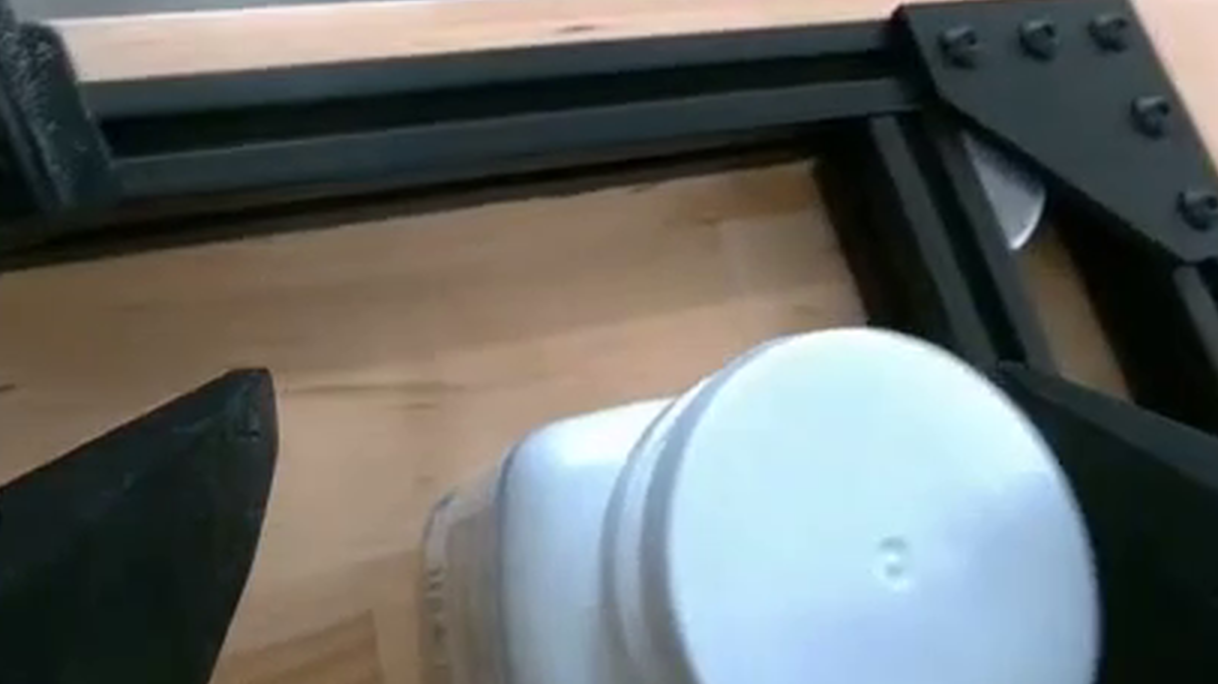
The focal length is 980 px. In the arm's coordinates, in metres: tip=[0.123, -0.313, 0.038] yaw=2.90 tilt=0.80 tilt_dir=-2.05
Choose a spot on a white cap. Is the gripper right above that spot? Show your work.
White cap: at (868, 583)
Going straight down, the gripper lands at: (646, 406)
Gap right in the image ≈ 0.007 m
Gap up in the image ≈ -0.021 m
Image right, in the arm's axes = (cos(yaw), sin(yaw)) = (cos(2.90), sin(2.90)) = (-0.971, 0.239)
Image up, in the arm's axes = (-sin(yaw), cos(yaw)) = (-0.239, -0.971)
Move = gap right × image right + gap up × image up = 0.007 × (-0.971, 0.239) + (-0.021) × (-0.239, -0.971) = (-0.002, 0.022) m
Goal = tip + move = (0.123, -0.313) + (-0.002, 0.022) = (0.121, -0.291) m
Distance to move = √((-0.002)² + 0.022²) = 0.022 m
Lined up (within 0.02 m)? 0.022 ≥ 0.02, so no
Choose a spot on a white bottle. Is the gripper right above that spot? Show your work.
White bottle: at (760, 583)
Going straight down, the gripper lands at: (646, 406)
Gap right in the image ≈ -0.001 m
Gap up in the image ≈ -0.021 m
Image right, in the arm's axes = (cos(yaw), sin(yaw)) = (cos(2.90), sin(2.90)) = (-0.971, 0.239)
Image up, in the arm's axes = (-sin(yaw), cos(yaw)) = (-0.239, -0.971)
Move = gap right × image right + gap up × image up = -0.001 × (-0.971, 0.239) + (-0.021) × (-0.239, -0.971) = (0.006, 0.020) m
Goal = tip + move = (0.123, -0.313) + (0.006, 0.020) = (0.129, -0.293) m
Distance to move = √(0.006² + 0.020²) = 0.021 m
Lined up (within 0.02 m)? 0.021 ≥ 0.02, so no
